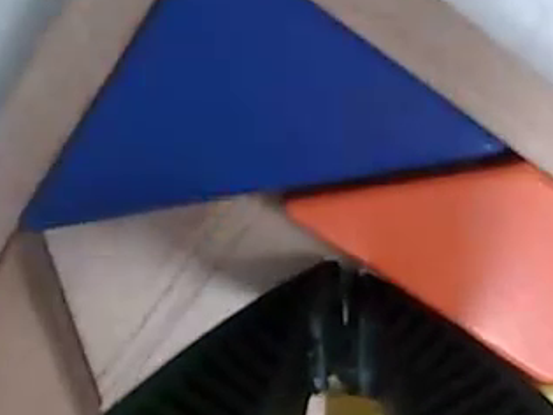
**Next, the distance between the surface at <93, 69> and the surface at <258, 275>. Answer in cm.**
4.1 cm

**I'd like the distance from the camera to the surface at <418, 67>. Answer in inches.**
4.4 in

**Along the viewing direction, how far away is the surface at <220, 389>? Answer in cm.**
10.2 cm

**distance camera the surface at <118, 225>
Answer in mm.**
131 mm

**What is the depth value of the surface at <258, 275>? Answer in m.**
0.133 m

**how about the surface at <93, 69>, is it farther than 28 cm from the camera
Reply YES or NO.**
NO

